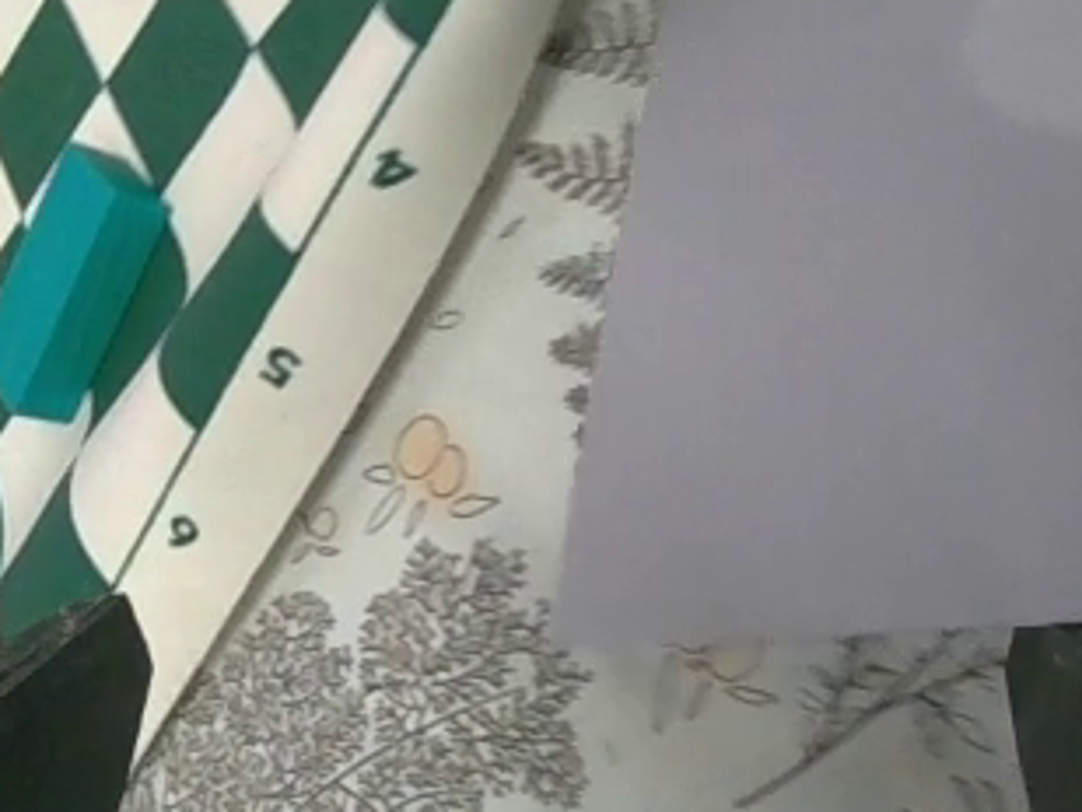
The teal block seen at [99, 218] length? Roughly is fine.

5 centimeters

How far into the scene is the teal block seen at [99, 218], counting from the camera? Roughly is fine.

28 centimeters

